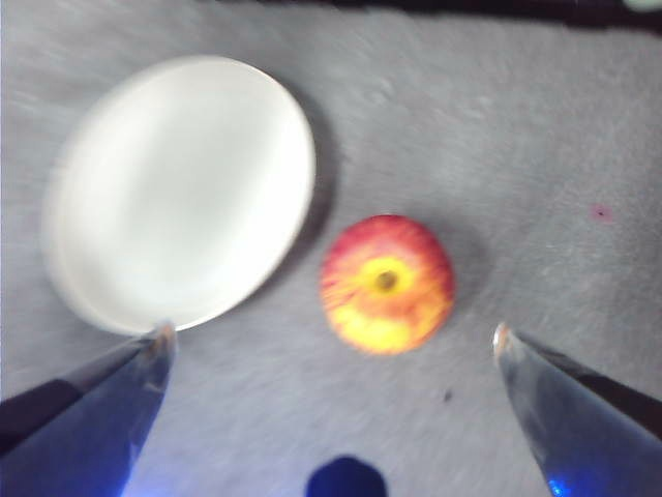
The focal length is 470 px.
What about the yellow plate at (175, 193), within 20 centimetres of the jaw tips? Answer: No.
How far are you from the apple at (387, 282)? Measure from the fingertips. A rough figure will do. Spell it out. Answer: Ten centimetres.
